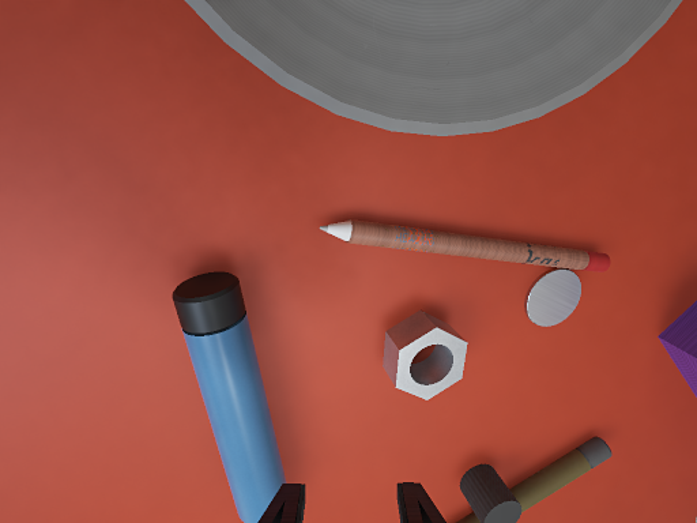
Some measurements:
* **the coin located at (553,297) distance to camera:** 0.175 m.
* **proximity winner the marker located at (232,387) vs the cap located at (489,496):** The marker.
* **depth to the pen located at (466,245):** 0.149 m.
